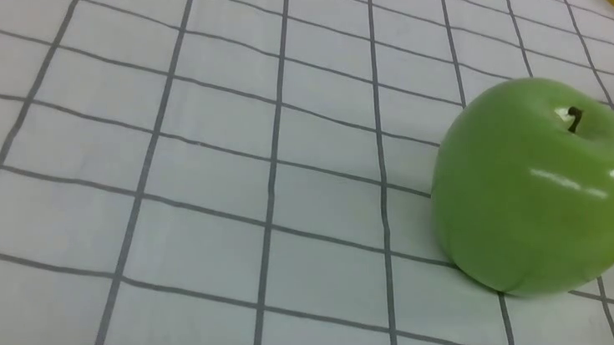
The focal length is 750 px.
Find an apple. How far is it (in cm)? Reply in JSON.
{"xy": [541, 180], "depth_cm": 25.3}
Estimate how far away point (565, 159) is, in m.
0.25
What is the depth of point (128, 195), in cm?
27.3
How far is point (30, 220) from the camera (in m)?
0.25
